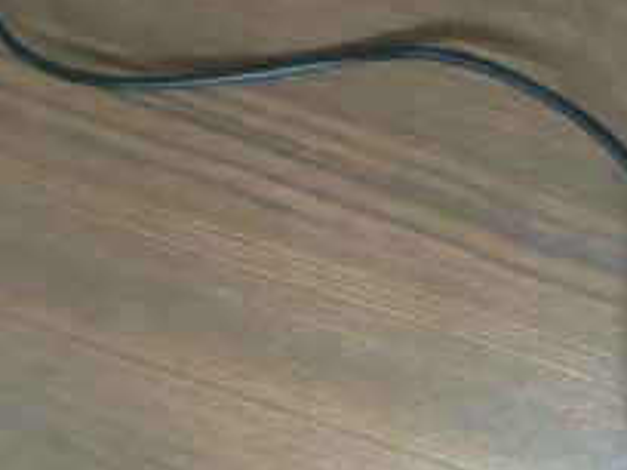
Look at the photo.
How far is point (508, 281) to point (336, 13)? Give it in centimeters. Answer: 11.0
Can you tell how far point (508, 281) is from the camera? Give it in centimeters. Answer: 35.0
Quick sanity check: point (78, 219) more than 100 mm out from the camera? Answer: yes
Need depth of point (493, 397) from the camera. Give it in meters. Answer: 0.352
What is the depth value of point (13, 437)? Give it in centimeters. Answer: 36.3
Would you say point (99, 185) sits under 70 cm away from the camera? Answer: yes
